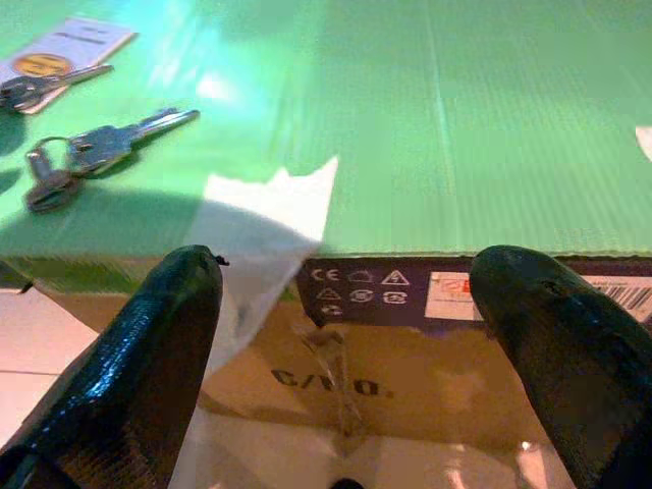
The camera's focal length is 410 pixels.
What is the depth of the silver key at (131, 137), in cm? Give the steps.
Actual size ≈ 5.2 cm
Opposite edges: (69, 161), (198, 113)
Size in pixels = √((198 - 69)² + (161 - 113)²) = 138 px
Distance from the camera = focal length · actual size / size in pixels = 410 · 5.2 / 138 = 15.4 cm
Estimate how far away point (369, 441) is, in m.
0.607
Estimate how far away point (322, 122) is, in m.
0.156
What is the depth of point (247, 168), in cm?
14.7
